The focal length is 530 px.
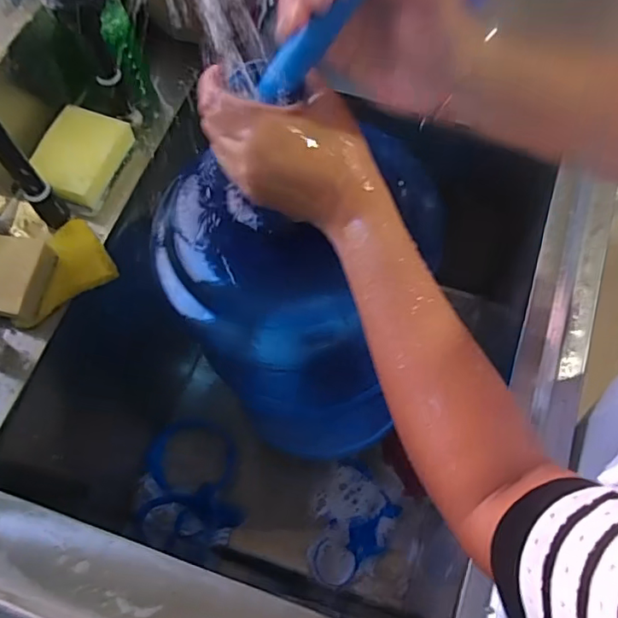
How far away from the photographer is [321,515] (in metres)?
0.756

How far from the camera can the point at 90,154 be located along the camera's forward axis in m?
0.569

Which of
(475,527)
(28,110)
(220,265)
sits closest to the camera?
(475,527)

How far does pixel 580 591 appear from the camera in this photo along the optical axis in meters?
0.206

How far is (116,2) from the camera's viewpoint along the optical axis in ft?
1.887

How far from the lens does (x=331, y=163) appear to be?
34.4cm

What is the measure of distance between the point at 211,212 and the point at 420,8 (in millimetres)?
217

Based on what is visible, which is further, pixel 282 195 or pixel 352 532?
pixel 352 532

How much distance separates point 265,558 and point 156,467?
0.765 ft

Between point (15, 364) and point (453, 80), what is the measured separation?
0.476 meters

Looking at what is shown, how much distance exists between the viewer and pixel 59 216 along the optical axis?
55.8 centimetres

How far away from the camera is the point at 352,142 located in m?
0.348

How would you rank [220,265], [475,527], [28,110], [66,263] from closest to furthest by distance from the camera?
[475,527]
[220,265]
[66,263]
[28,110]

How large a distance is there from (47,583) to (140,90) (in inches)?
20.57

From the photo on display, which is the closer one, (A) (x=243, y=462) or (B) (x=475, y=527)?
(B) (x=475, y=527)

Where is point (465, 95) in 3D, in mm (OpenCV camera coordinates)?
(97, -130, 335)

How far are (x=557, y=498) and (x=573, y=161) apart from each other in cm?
22.9

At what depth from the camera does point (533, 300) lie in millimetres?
504

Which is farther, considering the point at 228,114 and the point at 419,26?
the point at 228,114

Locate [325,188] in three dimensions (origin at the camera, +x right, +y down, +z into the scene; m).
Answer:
(0.011, -0.076, 0.348)

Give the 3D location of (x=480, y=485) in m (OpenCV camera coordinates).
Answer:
(0.097, 0.101, 0.287)

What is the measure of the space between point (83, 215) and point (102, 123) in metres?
0.100

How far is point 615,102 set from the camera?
1.093ft
